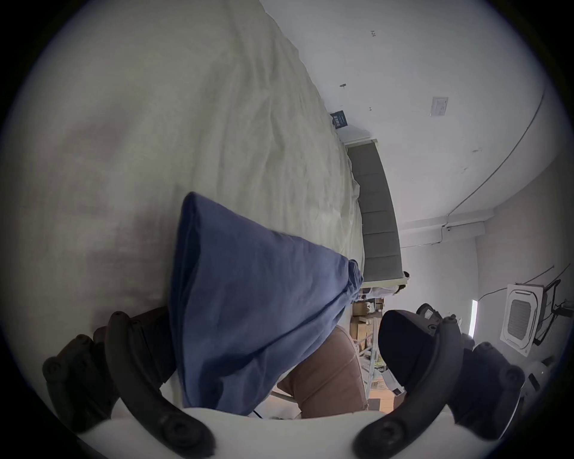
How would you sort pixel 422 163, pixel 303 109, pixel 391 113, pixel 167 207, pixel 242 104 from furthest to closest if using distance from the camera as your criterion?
pixel 422 163
pixel 391 113
pixel 303 109
pixel 242 104
pixel 167 207

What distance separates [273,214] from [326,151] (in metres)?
0.423

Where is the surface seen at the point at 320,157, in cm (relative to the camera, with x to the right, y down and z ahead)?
(8.0, -17.9, 38.6)

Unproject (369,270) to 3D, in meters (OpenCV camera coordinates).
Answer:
(0.560, 0.272, 1.045)

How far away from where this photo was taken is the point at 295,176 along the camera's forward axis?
0.759 feet

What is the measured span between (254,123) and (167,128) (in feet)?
0.329

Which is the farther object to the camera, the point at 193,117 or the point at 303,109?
the point at 303,109

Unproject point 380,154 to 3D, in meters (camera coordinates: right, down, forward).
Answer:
(0.983, -0.795, 1.501)

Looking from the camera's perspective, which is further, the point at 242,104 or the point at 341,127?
the point at 341,127

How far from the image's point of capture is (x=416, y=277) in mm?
3259

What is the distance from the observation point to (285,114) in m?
0.224

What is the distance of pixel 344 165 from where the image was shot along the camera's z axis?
88.6 centimetres

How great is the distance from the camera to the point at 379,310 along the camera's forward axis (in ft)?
11.105

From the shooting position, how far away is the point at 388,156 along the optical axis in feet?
4.958

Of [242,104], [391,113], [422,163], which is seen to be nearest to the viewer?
[242,104]

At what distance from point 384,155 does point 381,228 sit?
0.972 metres

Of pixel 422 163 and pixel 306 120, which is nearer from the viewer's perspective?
pixel 306 120

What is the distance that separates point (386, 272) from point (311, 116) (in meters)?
1.037

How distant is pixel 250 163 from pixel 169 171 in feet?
0.252

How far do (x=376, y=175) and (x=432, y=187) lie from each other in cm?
199.4

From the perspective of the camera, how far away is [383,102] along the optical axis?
2.873 ft

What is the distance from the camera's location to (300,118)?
11.50 inches

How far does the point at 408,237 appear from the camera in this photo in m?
3.543
